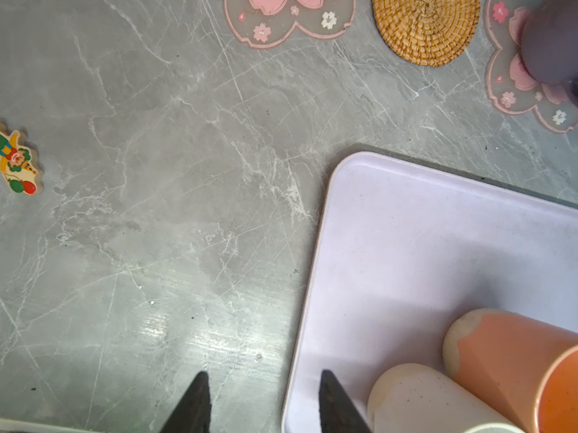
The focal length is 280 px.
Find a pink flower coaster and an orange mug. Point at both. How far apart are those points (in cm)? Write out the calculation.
Pink flower coaster: pixel (268, 6), depth: about 24.8 cm
Orange mug: pixel (576, 381), depth: about 23.1 cm
Offset across the image: about 39.2 cm
Depth offset = 24.8 - 23.1 = 1.7 cm
Distance = sqrt(offset across the image^2 + depth offset^2) = sqrt(39.2^2 + 1.7^2) = 39.2 cm
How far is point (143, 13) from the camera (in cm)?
23.6
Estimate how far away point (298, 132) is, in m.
0.258
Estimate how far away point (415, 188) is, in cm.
27.2
